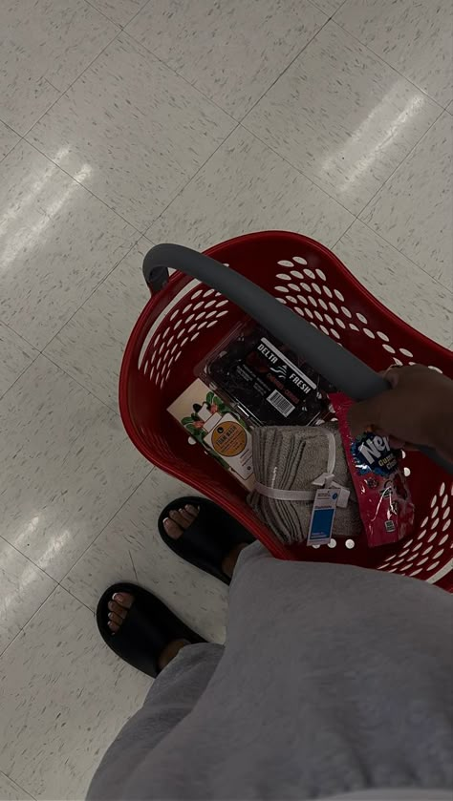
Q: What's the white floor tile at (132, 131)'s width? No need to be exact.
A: 0.3 m
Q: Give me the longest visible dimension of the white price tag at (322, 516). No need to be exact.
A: 0.1 m
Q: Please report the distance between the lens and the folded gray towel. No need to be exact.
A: 1.3 m
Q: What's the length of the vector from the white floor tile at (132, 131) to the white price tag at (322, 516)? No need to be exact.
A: 0.8 m
